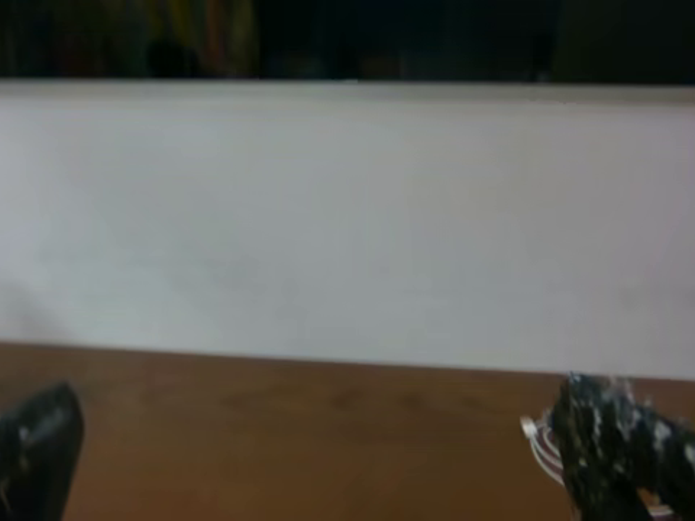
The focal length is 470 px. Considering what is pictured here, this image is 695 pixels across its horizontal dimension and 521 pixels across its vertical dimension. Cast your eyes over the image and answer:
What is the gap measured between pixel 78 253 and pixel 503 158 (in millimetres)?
583

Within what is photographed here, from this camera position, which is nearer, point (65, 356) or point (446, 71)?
point (446, 71)

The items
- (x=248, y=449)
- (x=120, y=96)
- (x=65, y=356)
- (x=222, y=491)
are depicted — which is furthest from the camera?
(x=65, y=356)

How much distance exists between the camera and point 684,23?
586mm

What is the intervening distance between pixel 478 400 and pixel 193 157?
0.483 metres

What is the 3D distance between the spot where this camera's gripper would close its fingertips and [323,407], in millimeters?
512

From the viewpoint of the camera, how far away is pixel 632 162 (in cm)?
59.8

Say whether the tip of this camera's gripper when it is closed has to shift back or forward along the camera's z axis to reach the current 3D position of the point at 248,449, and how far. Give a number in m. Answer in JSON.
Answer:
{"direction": "forward", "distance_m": 0.410}

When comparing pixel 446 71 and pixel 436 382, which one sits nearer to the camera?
pixel 446 71

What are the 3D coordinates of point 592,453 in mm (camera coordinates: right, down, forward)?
(42, 33, 84)

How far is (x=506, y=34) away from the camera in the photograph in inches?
23.14

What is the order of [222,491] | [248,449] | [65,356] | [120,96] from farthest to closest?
[65,356], [120,96], [248,449], [222,491]

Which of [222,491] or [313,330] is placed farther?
[313,330]

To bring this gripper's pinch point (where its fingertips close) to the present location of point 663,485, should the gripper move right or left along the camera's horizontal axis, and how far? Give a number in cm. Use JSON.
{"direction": "right", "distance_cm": 5.2}

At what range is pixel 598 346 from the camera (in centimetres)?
67.8

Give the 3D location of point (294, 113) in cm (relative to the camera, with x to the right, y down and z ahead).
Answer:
(-6.6, -18.1, 57.4)

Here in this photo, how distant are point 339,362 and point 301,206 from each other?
0.235 meters

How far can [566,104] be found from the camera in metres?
0.576

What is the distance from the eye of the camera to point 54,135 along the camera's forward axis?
0.579 m

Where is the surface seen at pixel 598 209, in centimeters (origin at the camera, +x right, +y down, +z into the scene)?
(31.4, -6.5, 61.6)

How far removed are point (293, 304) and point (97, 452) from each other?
0.297 metres

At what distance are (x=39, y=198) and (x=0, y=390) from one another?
256 mm

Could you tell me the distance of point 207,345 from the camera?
26.72 inches

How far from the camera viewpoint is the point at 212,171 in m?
0.596

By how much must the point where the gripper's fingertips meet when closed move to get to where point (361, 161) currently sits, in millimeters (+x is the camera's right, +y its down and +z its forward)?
(25, -159, 500)

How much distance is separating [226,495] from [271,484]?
0.149 ft

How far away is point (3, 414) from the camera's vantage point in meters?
0.525
